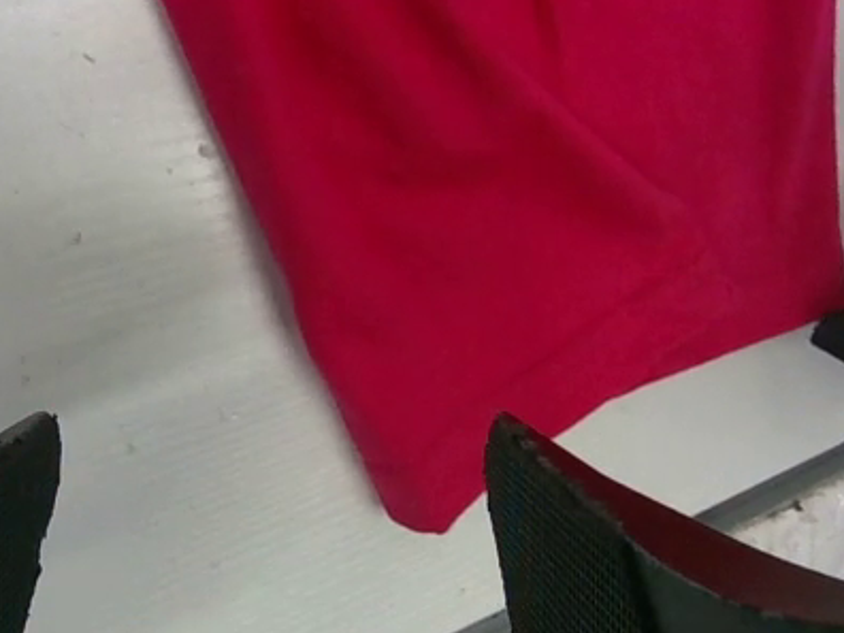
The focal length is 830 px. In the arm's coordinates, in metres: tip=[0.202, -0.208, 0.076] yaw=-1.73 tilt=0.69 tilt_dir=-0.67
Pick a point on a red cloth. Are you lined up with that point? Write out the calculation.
Red cloth: at (510, 58)
Where the gripper would land if lowered vertically: (170, 368)
Error right in the picture ≈ 0.088 m
Error up in the picture ≈ 0.077 m
Picture right, in the arm's axes = (cos(yaw), sin(yaw)) = (cos(-1.73), sin(-1.73)) = (-0.159, -0.987)
Picture up, in the arm's axes = (-sin(yaw), cos(yaw)) = (0.987, -0.159)
Move = error right × picture right + error up × picture up = 0.088 × (-0.159, -0.987) + 0.077 × (0.987, -0.159) = (0.062, -0.099) m
New position = tip + move = (0.202, -0.208) + (0.062, -0.099) = (0.264, -0.307) m
Length of the move = √(0.062² + (-0.099)²) = 0.117 m
Lined up (within 0.02 m)? 0.117 ≥ 0.02, so no
